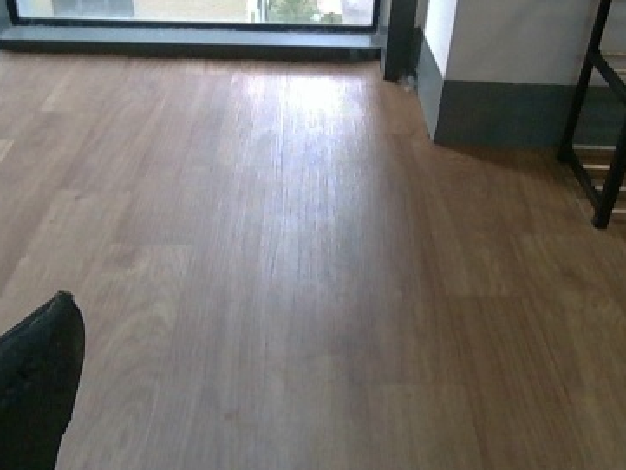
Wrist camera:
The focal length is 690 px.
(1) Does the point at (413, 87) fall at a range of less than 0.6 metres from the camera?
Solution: Nope.
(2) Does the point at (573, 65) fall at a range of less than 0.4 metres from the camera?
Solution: Nope.
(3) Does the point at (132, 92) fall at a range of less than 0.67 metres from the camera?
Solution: Nope.
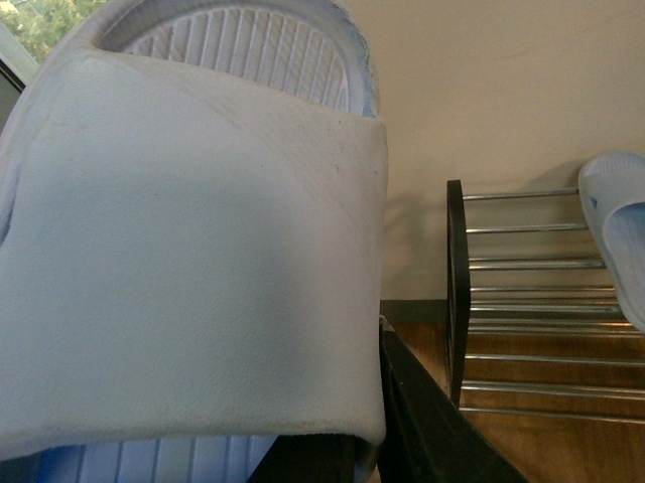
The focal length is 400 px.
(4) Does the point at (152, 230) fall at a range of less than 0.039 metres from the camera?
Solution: Nope.
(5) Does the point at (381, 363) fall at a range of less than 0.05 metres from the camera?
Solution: Nope.
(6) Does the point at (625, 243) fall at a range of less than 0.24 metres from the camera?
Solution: Nope.
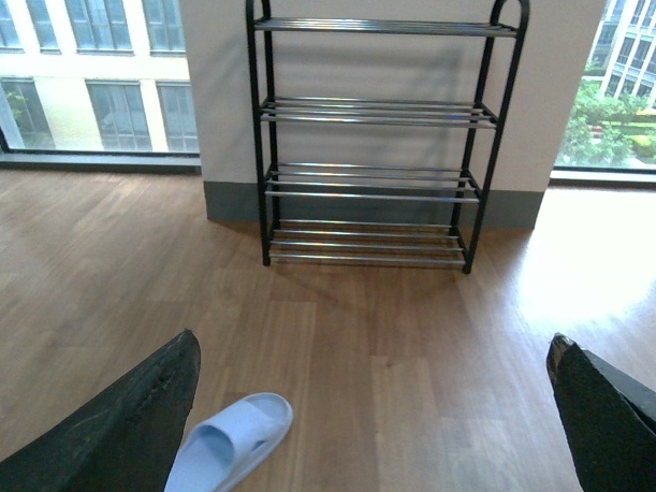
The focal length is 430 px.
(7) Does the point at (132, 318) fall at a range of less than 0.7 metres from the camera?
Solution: Nope.
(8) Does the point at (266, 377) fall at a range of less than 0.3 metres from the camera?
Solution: Nope.
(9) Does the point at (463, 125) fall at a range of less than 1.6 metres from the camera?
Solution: Yep.
